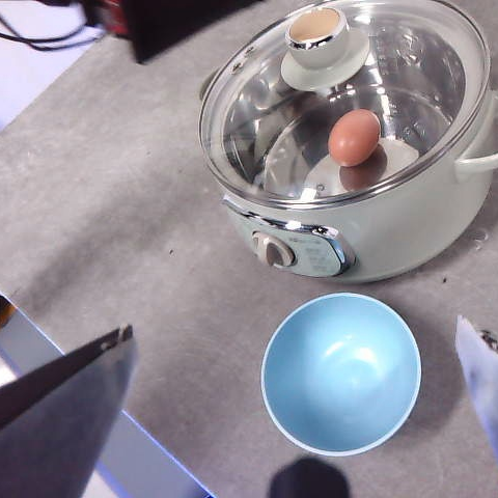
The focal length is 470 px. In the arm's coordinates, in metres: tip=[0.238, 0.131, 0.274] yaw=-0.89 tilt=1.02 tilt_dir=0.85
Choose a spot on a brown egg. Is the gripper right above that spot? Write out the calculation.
Brown egg: pixel (355, 138)
Going straight down, the gripper lands at: (392, 492)
Offset right in the image ≈ 0.005 m (measured in the arm's xy plane; from this camera angle, the point appears left of the landing spot)
Offset up in the image ≈ 0.268 m
Image right, in the arm's axes = (cos(yaw), sin(yaw)) = (cos(-0.89), sin(-0.89)) = (0.629, -0.777)
Image up, in the arm's axes = (-sin(yaw), cos(yaw)) = (0.777, 0.629)
Move = offset right × image right + offset up × image up = 0.005 × (0.629, -0.777) + 0.268 × (0.777, 0.629) = (0.211, 0.165) m
Goal = tip + move = (0.238, 0.131) + (0.211, 0.165) = (0.449, 0.296) m
Distance to move = √(0.211² + 0.165²) = 0.268 m
Lined up (within 0.02 m)? 0.268 ≥ 0.02, so no
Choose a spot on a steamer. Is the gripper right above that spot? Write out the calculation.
Steamer: pixel (418, 229)
Going straight down, the gripper lands at: (392, 492)
Offset right in the image ≈ 0.046 m
Offset up in the image ≈ 0.165 m
Image right, in the arm's axes = (cos(yaw), sin(yaw)) = (cos(-0.89), sin(-0.89)) = (0.629, -0.777)
Image up, in the arm's axes = (-sin(yaw), cos(yaw)) = (0.777, 0.629)
Move = offset right × image right + offset up × image up = 0.046 × (0.629, -0.777) + 0.165 × (0.777, 0.629) = (0.157, 0.068) m
Goal = tip + move = (0.238, 0.131) + (0.157, 0.068) = (0.395, 0.199) m
Distance to move = √(0.157² + 0.068²) = 0.171 m
Lined up (within 0.02 m)? 0.171 ≥ 0.02, so no
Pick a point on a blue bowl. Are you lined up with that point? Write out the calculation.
Blue bowl: pixel (340, 371)
Going straight down, the gripper lands at: (392, 492)
Offset right in the image ≈ -0.033 m
Offset up in the image ≈ 0.088 m
Image right, in the arm's axes = (cos(yaw), sin(yaw)) = (cos(-0.89), sin(-0.89)) = (0.629, -0.777)
Image up, in the arm's axes = (-sin(yaw), cos(yaw)) = (0.777, 0.629)
Move = offset right × image right + offset up × image up = -0.033 × (0.629, -0.777) + 0.088 × (0.777, 0.629) = (0.048, 0.081) m
Goal = tip + move = (0.238, 0.131) + (0.048, 0.081) = (0.286, 0.212) m
Distance to move = √(0.048² + 0.081²) = 0.094 m
Lined up (within 0.02 m)? 0.094 ≥ 0.02, so no
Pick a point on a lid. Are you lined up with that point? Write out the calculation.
Lid: pixel (418, 73)
Going straight down, the gripper lands at: (392, 492)
Offset right in the image ≈ 0.067 m
Offset up in the image ≈ 0.321 m
Image right, in the arm's axes = (cos(yaw), sin(yaw)) = (cos(-0.89), sin(-0.89)) = (0.629, -0.777)
Image up, in the arm's axes = (-sin(yaw), cos(yaw)) = (0.777, 0.629)
Move = offset right × image right + offset up × image up = 0.067 × (0.629, -0.777) + 0.321 × (0.777, 0.629) = (0.292, 0.150) m
Goal = tip + move = (0.238, 0.131) + (0.292, 0.150) = (0.530, 0.281) m
Distance to move = √(0.292² + 0.150²) = 0.328 m
Lined up (within 0.02 m)? 0.328 ≥ 0.02, so no
